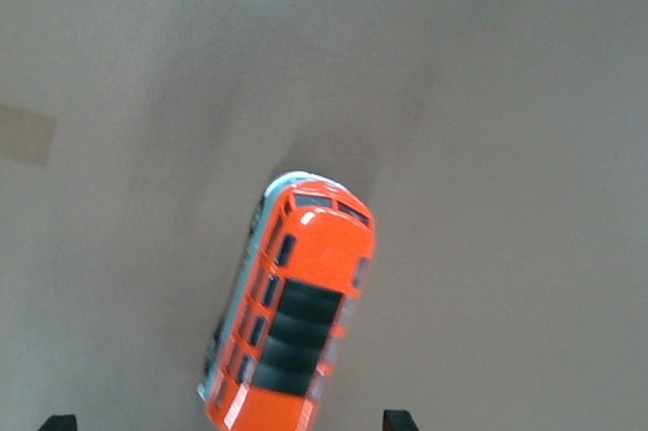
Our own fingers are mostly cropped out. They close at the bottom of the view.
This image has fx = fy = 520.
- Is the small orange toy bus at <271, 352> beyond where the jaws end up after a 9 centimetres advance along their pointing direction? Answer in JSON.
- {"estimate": false}
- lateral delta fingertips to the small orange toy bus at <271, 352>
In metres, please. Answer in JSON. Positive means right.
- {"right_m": 0.013}
